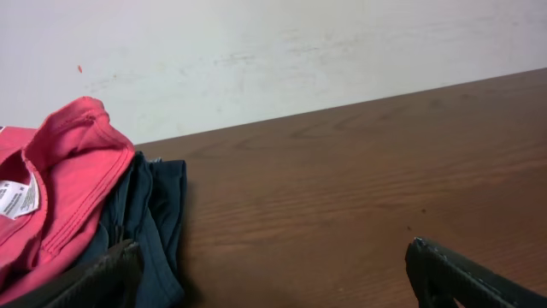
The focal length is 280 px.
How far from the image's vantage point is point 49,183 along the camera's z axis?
9.55 inches

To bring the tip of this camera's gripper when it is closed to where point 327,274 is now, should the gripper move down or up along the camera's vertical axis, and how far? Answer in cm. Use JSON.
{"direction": "down", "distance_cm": 8.5}

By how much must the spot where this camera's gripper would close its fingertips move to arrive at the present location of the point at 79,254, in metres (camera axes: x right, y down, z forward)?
(-0.155, 0.046, 0.122)

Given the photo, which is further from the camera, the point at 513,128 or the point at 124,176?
the point at 513,128

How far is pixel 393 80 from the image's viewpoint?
64.8 centimetres

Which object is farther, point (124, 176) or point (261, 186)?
point (261, 186)

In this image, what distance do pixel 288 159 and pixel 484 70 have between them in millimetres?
597

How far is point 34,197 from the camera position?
0.221 metres

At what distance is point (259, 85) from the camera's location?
580 mm

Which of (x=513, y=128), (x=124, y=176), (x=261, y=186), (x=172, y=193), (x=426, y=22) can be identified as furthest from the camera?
(x=426, y=22)

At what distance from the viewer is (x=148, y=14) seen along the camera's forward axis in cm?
48.0

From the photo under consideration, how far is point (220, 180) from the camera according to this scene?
0.435 m

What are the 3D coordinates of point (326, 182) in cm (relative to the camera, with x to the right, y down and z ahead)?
(7.3, 4.1, 40.5)

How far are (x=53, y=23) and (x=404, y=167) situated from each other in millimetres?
612

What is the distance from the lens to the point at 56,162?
10.14 inches

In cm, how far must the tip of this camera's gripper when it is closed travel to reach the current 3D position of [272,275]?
20.5

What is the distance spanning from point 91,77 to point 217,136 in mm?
249

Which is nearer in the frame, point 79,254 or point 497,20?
point 79,254

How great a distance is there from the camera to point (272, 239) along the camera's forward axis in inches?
12.64

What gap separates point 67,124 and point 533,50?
3.240 feet

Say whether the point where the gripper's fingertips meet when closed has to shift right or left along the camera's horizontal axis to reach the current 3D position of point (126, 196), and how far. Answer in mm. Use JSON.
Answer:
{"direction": "left", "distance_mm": 139}

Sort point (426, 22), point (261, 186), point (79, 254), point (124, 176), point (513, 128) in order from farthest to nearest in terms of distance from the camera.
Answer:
1. point (426, 22)
2. point (513, 128)
3. point (261, 186)
4. point (124, 176)
5. point (79, 254)

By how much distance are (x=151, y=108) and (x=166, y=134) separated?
0.202 feet

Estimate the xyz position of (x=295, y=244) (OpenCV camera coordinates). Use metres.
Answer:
(0.022, 0.101, 0.312)

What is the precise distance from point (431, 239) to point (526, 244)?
9.1cm

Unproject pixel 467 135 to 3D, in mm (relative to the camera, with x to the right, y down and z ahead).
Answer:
(337, -33, 485)

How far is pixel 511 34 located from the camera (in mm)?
666
